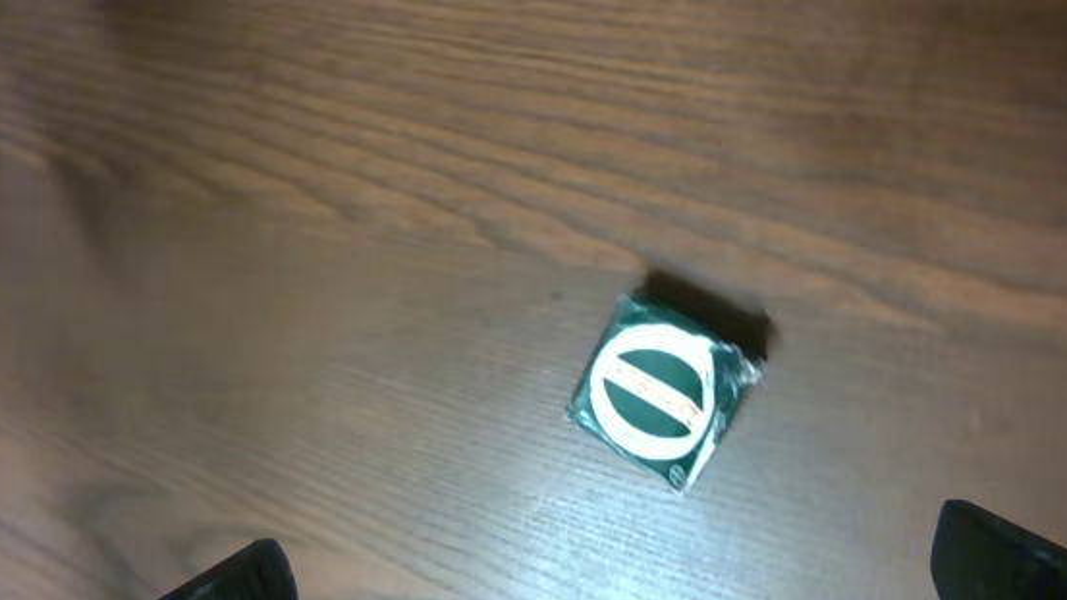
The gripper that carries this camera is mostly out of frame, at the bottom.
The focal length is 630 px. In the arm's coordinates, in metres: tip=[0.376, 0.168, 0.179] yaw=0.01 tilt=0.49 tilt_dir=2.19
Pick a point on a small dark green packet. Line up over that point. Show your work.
Small dark green packet: pixel (668, 377)
Spot straight below the gripper: (712, 423)
Gap right in the image ≈ -0.018 m
Gap up in the image ≈ 0.017 m
Image right, in the arm's axes = (cos(yaw), sin(yaw)) = (cos(0.01), sin(0.01)) = (1.000, 0.010)
Image up, in the arm's axes = (-sin(yaw), cos(yaw)) = (-0.010, 1.000)
Move = gap right × image right + gap up × image up = -0.018 × (1.000, 0.010) + 0.017 × (-0.010, 1.000) = (-0.018, 0.017) m
Target = tip + move = (0.376, 0.168) + (-0.018, 0.017) = (0.358, 0.185) m
Distance to move = √((-0.018)² + 0.017²) = 0.025 m
Lined up to begin with (within 0.02 m)? 0.025 ≥ 0.02, so no
